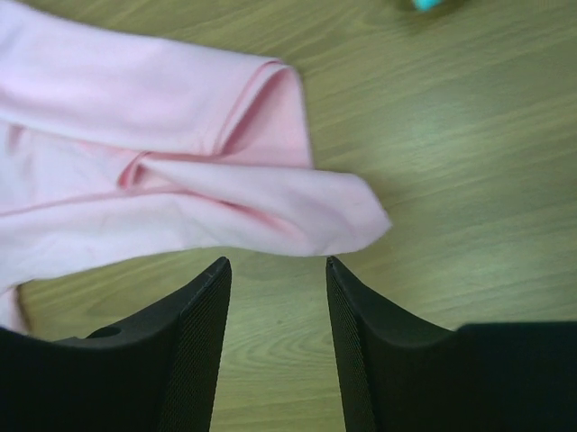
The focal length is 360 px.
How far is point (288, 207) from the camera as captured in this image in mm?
243

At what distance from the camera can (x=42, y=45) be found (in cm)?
28.6

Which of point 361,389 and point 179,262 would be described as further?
point 179,262

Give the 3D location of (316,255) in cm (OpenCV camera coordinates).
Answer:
(1.8, 2.5, 24.2)

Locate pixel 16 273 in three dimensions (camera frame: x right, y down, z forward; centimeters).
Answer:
(-26.5, 5.3, 33.7)

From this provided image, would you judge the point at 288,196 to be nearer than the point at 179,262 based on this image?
Yes

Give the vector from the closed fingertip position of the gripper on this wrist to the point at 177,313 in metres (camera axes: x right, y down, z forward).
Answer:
(-0.022, 0.004, -0.061)

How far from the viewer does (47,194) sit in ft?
1.039

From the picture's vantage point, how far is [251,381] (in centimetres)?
29.0

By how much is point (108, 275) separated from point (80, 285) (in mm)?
34

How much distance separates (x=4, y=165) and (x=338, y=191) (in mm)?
300

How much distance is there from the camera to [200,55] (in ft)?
0.854

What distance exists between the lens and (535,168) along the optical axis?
0.223m

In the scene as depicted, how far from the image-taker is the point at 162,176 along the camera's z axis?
0.939 ft

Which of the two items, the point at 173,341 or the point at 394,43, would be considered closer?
the point at 173,341

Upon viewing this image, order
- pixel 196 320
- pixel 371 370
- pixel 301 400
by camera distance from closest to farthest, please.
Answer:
pixel 371 370
pixel 196 320
pixel 301 400

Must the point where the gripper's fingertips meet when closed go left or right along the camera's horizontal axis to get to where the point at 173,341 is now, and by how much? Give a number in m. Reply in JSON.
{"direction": "left", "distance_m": 0.020}

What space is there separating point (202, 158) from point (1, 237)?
223 millimetres

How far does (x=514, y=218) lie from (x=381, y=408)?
0.696ft

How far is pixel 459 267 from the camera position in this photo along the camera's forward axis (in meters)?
0.240

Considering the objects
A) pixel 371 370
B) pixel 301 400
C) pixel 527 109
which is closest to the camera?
pixel 371 370

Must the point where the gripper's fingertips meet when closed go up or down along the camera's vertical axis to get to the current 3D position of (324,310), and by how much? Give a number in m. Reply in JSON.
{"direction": "down", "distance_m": 0.050}

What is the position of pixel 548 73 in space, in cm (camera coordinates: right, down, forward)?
(15.9, -8.9, 21.5)

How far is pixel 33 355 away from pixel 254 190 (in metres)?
0.213

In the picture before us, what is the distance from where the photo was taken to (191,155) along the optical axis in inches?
10.71

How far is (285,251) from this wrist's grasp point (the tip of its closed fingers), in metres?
0.098

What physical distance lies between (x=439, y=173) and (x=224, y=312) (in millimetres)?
175
